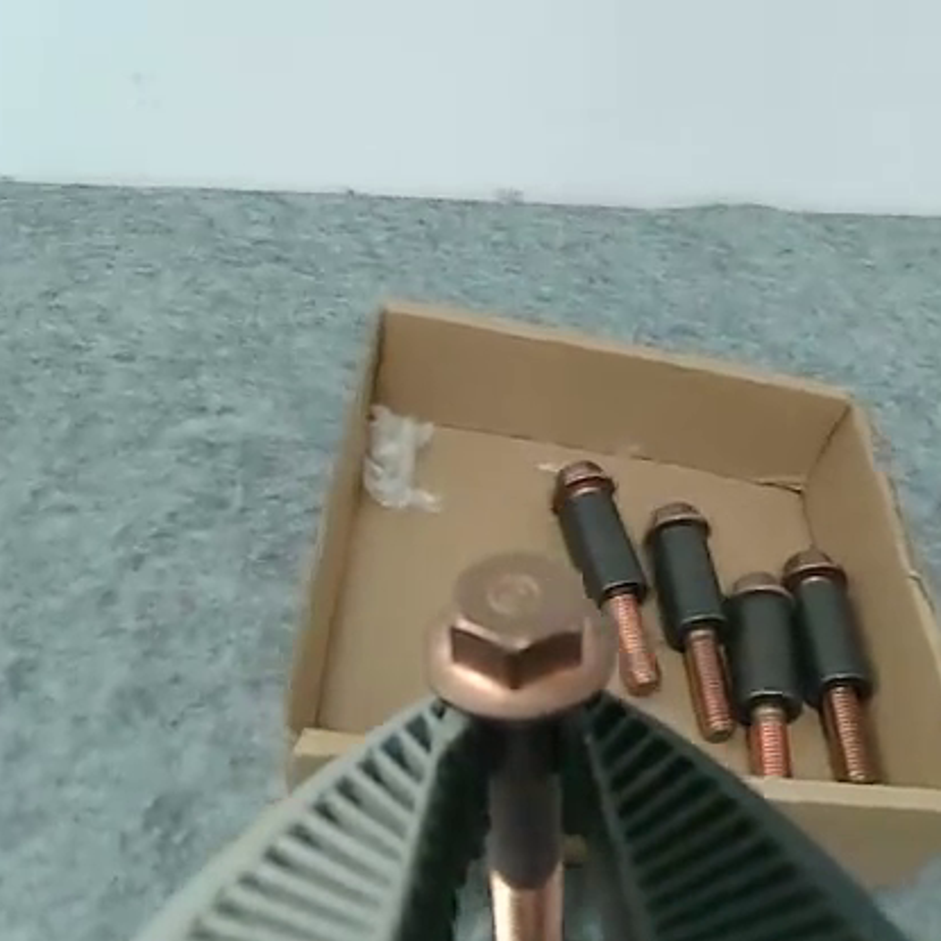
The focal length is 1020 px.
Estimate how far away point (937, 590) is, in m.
0.336
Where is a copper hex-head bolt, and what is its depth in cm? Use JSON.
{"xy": [602, 549], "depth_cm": 29.1}
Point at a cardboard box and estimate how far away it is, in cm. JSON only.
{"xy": [767, 452], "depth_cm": 34.2}
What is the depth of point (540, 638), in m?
0.107
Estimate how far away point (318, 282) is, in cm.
38.0
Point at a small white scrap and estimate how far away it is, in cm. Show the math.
Location: (395, 436)
Edges: (402, 416), (402, 509)
Apparent size = 509 - 416 = 93 px
True size ≈ 2.7 cm
Distance from the camera = focal length × true size / apparent size = 1020 × 2.7 / 93 = 29.6 cm
